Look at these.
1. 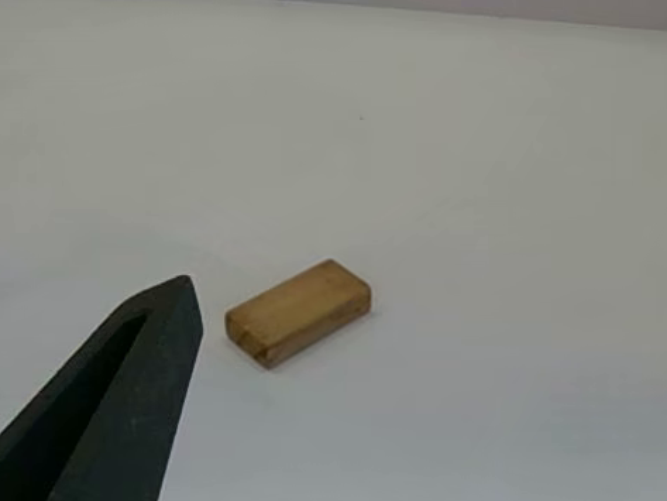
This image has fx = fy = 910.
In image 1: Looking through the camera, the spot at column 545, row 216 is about 0.48 m away.
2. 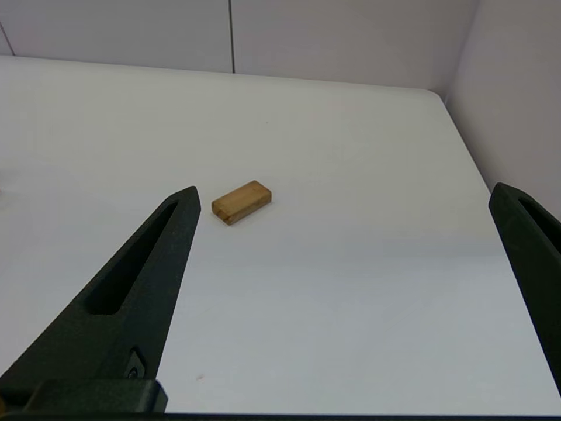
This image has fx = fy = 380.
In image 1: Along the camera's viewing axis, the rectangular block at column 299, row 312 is 0.40 m out.
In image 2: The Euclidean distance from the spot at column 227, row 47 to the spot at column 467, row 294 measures 0.55 m.
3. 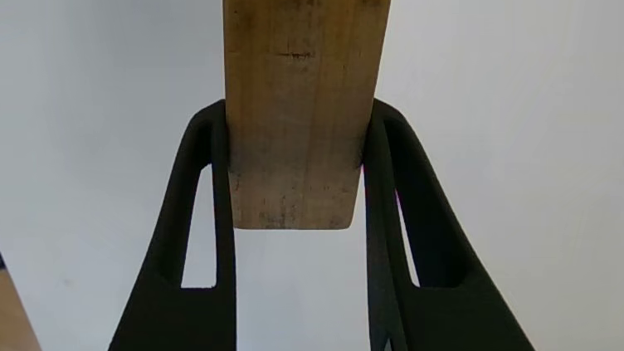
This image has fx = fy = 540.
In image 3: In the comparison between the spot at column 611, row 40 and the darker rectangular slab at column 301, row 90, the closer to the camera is the darker rectangular slab at column 301, row 90.
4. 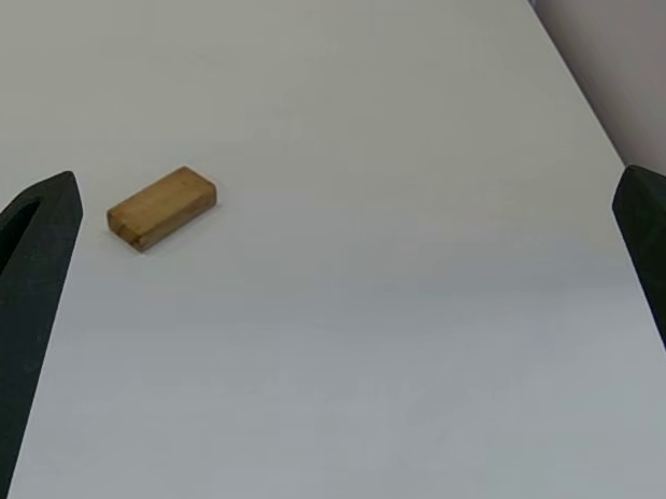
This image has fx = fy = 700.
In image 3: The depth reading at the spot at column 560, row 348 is 0.47 m.
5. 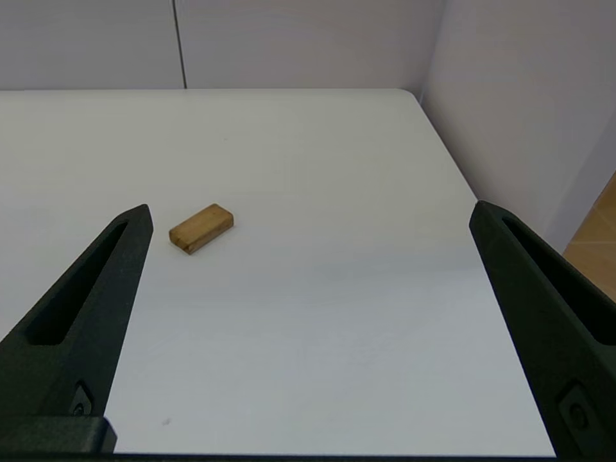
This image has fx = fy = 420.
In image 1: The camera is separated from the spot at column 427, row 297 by 0.43 m.
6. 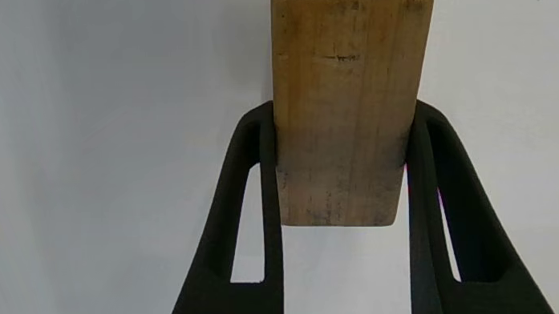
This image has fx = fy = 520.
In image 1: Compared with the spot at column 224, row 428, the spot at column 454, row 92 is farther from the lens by 0.25 m.
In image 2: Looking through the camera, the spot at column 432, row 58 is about 0.63 m away.
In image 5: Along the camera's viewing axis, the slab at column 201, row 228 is 0.39 m out.
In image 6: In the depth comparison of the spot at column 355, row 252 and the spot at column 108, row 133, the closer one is the spot at column 108, row 133.
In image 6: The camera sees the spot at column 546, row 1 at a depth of 0.21 m.
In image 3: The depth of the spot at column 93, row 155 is 0.31 m.
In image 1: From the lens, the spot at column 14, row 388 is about 0.38 m away.
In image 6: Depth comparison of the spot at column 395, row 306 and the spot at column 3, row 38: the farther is the spot at column 395, row 306.
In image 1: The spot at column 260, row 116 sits 0.58 m from the camera.
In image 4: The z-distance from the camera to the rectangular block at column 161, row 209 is 0.39 m.
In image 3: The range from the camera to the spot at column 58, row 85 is 0.29 m.
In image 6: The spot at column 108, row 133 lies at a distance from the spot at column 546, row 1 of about 0.19 m.
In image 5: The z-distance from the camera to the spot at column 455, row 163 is 0.59 m.
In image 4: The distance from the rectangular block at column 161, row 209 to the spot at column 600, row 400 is 0.24 m.
